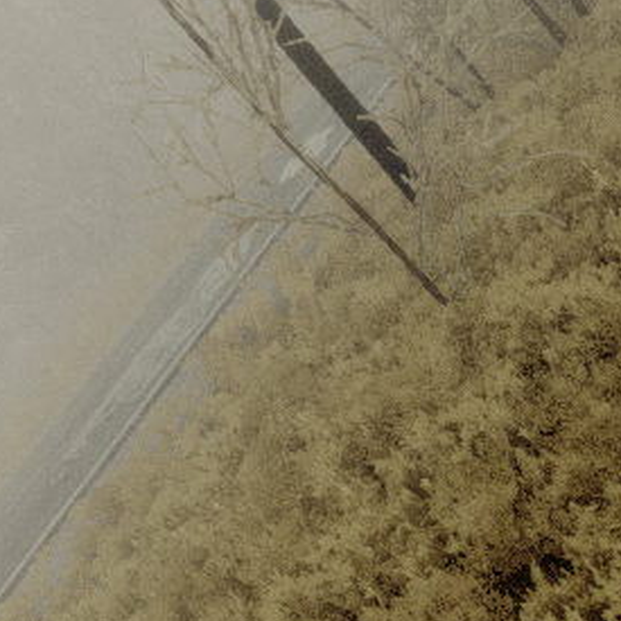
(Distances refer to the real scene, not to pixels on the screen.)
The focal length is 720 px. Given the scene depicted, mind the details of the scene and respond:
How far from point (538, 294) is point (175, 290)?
13.6 meters

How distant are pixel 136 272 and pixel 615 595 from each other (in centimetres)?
2380

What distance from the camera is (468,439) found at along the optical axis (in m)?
5.85

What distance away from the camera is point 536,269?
7346 mm

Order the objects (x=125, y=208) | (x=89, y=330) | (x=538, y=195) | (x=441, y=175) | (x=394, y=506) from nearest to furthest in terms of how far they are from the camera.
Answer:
1. (x=394, y=506)
2. (x=538, y=195)
3. (x=441, y=175)
4. (x=89, y=330)
5. (x=125, y=208)

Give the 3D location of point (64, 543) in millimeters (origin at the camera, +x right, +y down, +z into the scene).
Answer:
(-4436, 4154, 12040)

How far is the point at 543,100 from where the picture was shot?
10.4 meters

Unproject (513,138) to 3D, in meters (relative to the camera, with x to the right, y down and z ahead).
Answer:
(2.31, -1.89, 9.67)

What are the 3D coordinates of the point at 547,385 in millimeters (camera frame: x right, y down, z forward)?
(1887, 664, 6236)

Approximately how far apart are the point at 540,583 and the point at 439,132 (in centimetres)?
947

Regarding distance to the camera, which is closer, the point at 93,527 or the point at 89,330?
the point at 93,527

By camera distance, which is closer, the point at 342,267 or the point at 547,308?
the point at 547,308

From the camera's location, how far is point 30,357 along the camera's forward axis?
112 ft

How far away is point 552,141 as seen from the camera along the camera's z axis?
8757mm

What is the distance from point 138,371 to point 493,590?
12.2 m

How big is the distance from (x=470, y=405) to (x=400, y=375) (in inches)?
52.9

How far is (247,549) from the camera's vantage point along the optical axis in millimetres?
6803

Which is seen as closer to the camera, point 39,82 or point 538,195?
point 538,195

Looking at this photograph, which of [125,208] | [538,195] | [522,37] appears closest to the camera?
[538,195]

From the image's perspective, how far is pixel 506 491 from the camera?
5.10 m

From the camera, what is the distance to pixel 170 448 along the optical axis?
11600mm

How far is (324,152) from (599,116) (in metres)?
9.38
